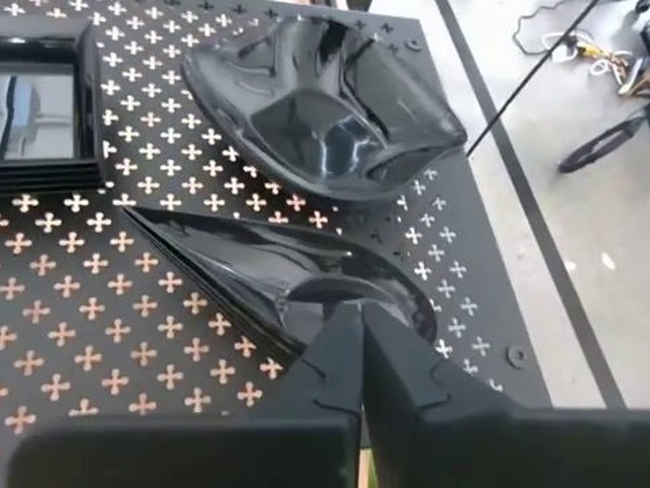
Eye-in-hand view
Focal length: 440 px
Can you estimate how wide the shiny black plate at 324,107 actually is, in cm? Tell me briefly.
9.4 cm, roughly.
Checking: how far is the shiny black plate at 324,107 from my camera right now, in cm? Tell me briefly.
Its depth is about 18.1 cm.
